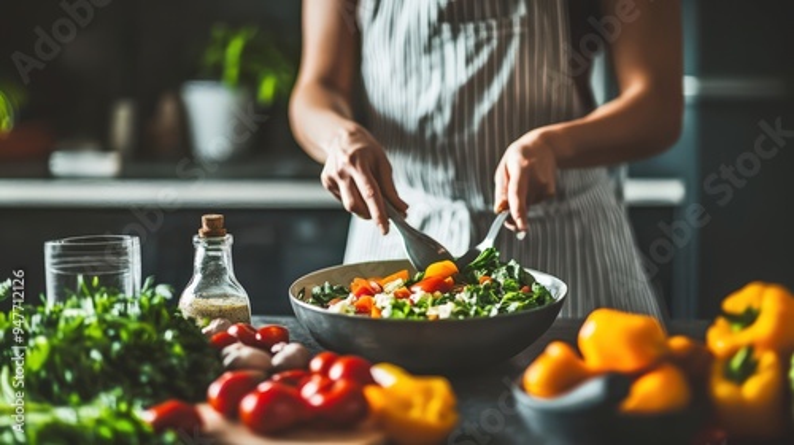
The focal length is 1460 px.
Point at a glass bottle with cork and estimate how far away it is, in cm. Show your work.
Location: (215, 277)
Opposite edges: (210, 215), (218, 317)
Size in pixels = √((218 − 210)² + (317 − 215)²) = 102 px
Physical size ≈ 11.4 cm
Distance = focal length × physical size ÷ size in pixels = 1460 × 11.4 ÷ 102 = 163.2 cm
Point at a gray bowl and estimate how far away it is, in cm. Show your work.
Location: (423, 334)
Opposite edges: (296, 315), (540, 334)
Size in pixels = √((540 − 296)² + (334 − 315)²) = 245 px
Physical size ≈ 24.8 cm
Distance = focal length × physical size ÷ size in pixels = 1460 × 24.8 ÷ 245 = 147.8 cm
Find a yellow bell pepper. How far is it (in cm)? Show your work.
Location: (750, 394)
Opposite edges: (740, 350), (759, 439)
Size in pixels = √((759 − 740)² + (439 − 350)²) = 91 px
Physical size ≈ 8.1 cm
Distance = focal length × physical size ÷ size in pixels = 1460 × 8.1 ÷ 91 = 130.0 cm
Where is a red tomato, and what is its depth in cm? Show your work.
Location: (272, 409)
Opposite edges: (240, 412), (305, 404)
Size in pixels = √((305 − 240)² + (412 − 404)²) = 65 px
Physical size ≈ 5.9 cm
Distance = focal length × physical size ÷ size in pixels = 1460 × 5.9 ÷ 65 = 132.5 cm
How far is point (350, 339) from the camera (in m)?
1.501
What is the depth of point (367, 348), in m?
1.495
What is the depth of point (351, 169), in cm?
175.2
